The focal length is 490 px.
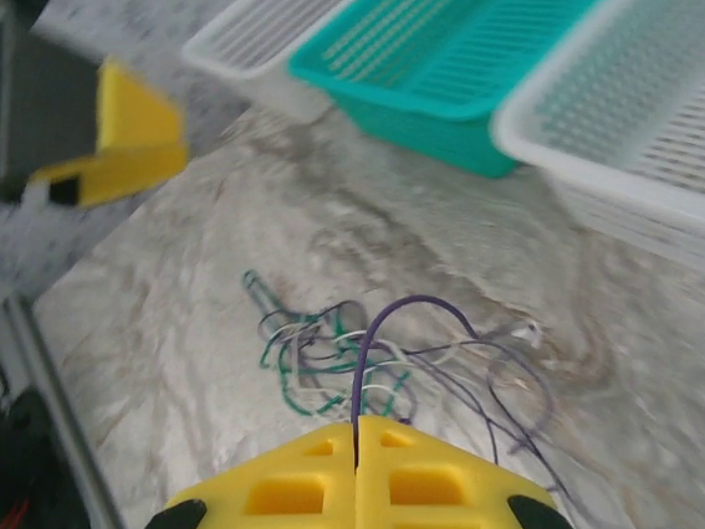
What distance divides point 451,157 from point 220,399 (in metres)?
0.29

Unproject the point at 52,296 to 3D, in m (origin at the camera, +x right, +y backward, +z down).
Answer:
(-0.377, -0.603, 0.040)

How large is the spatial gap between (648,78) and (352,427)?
39.3 cm

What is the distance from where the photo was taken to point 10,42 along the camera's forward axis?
6.61 inches

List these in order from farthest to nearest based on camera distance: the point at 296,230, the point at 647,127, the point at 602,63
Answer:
the point at 296,230 > the point at 647,127 > the point at 602,63

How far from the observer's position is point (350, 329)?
0.39m

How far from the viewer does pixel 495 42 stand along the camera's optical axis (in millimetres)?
540

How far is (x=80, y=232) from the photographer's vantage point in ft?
2.22

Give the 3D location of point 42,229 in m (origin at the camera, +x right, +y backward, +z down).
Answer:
(-0.416, -0.643, -0.047)

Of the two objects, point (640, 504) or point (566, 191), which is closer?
point (640, 504)

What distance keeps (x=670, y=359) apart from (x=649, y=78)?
0.709ft

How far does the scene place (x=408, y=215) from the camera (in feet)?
1.43

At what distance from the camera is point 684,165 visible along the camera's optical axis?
0.35 meters

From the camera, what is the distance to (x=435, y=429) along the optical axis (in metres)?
0.31

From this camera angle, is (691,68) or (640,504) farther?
(691,68)

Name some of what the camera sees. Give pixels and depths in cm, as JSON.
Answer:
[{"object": "teal basket", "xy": [471, 49], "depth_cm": 54.9}]

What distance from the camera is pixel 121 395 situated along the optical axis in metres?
0.45

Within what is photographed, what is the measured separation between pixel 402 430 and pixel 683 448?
9.66 inches
